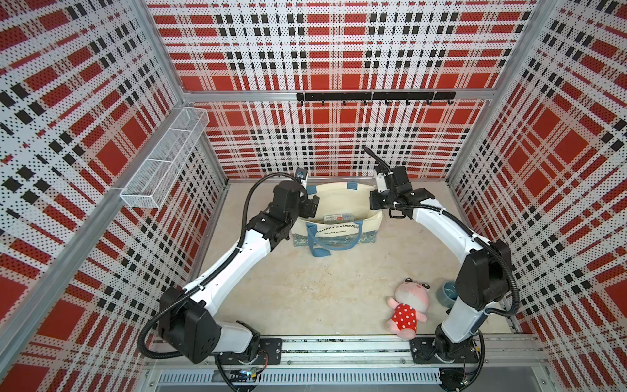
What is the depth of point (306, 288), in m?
0.884
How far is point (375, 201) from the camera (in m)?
0.794
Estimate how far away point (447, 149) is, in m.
1.149
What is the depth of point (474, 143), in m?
1.061
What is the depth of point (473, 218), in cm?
110.0
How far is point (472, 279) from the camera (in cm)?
47.3
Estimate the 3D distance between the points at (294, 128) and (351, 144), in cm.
27.9
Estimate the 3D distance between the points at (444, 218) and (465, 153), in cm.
70.7
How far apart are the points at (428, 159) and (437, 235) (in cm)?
73.6
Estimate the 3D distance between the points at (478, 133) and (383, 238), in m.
0.604
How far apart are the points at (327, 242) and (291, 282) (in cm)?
21.3
